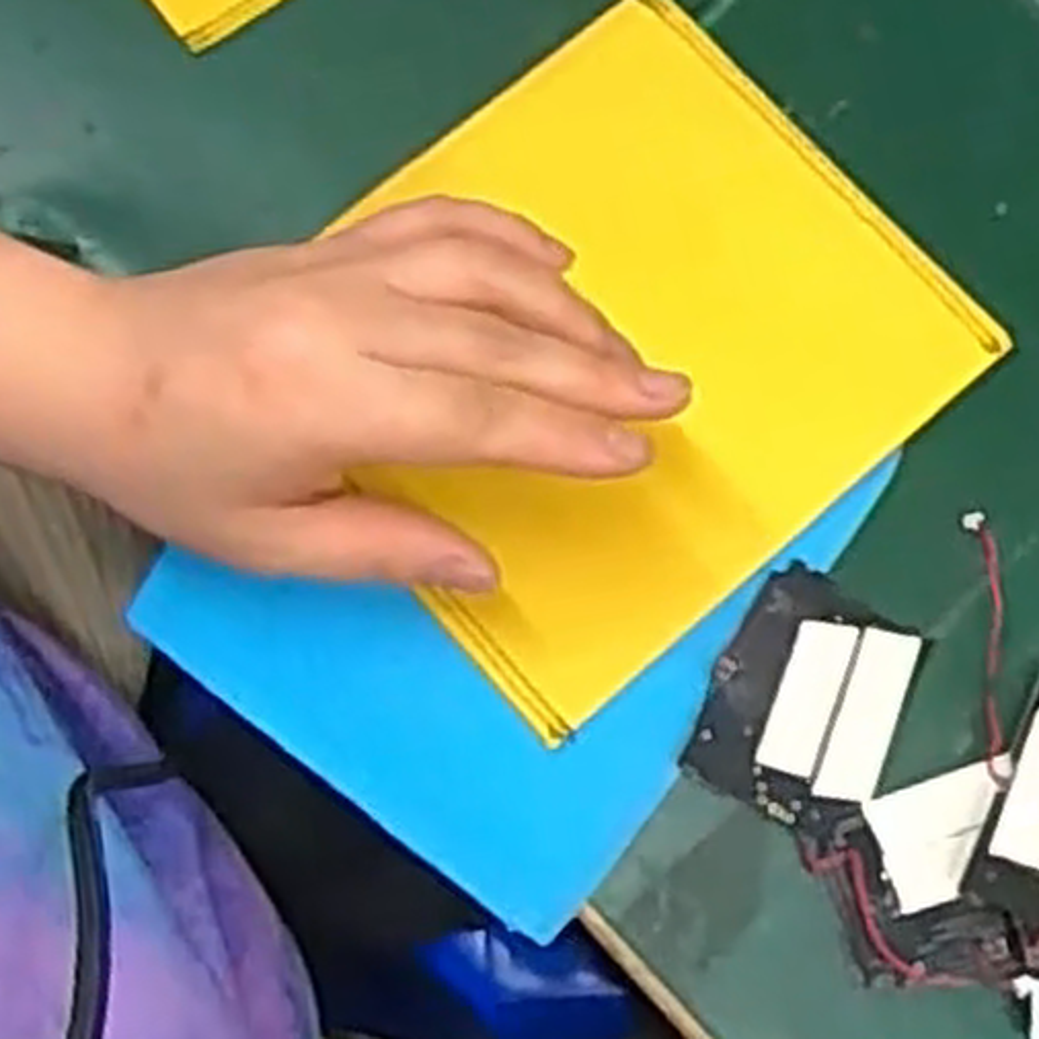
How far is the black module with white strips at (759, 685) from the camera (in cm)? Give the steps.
Edges: (837, 585), (715, 790)
True span ~ 6.3 cm
Span in pixels = sqrt((837 - 715)**2 + (790 - 585)**2) = 239 px
Focal length ~ 1640 px
Distance from the camera = focal length * true span / span in pixels = 1640 * 6.3 / 239 = 43.2 cm
